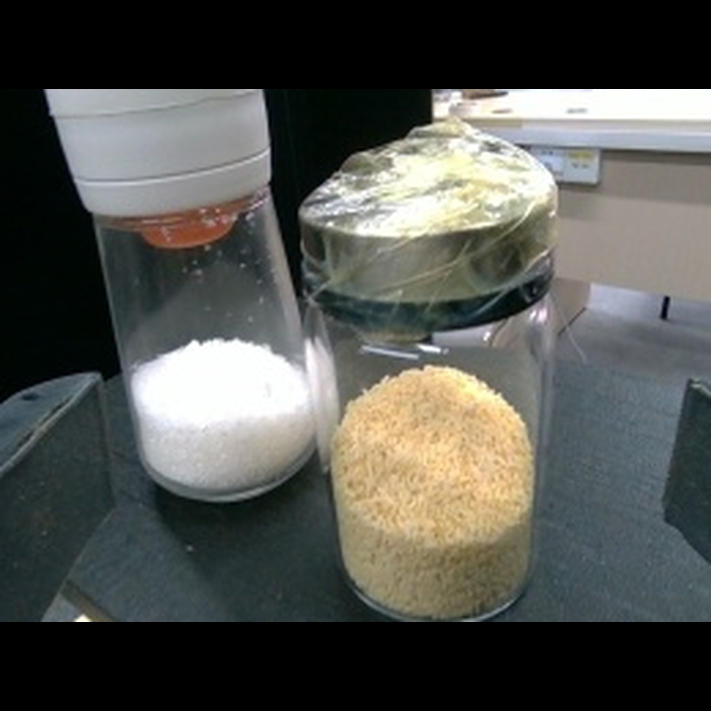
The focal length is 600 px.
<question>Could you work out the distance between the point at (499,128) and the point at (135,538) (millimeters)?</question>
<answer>1580 millimetres.</answer>
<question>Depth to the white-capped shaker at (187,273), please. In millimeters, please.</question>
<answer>166 millimetres.</answer>
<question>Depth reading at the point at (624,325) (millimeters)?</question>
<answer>2065 millimetres.</answer>
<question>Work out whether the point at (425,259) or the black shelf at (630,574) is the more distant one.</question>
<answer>The black shelf at (630,574).</answer>
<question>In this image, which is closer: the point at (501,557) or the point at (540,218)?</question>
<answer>The point at (540,218).</answer>
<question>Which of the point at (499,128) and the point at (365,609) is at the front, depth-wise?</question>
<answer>The point at (365,609).</answer>
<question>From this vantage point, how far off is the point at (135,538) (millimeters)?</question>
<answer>193 millimetres.</answer>
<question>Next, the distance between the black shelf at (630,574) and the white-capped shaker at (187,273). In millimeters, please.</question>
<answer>149 millimetres.</answer>
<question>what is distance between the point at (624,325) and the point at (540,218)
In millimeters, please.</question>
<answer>2141 millimetres.</answer>
